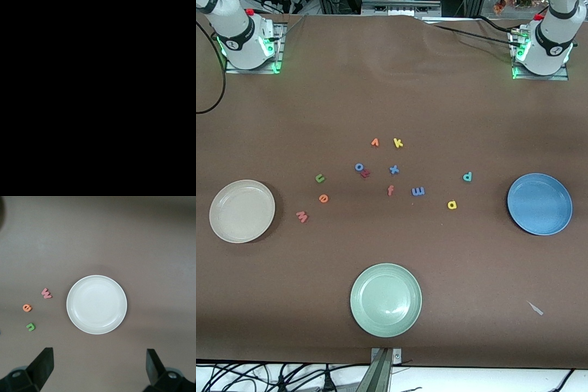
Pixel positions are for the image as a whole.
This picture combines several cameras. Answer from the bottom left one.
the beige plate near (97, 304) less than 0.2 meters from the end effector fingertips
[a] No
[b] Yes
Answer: a
